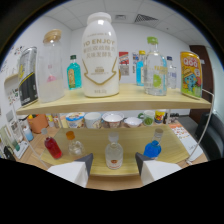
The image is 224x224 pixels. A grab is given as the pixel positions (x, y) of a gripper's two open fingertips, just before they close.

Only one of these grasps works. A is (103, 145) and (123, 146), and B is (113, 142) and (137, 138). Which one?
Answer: A

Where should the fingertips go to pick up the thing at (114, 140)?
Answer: [[104, 146], [123, 145]]

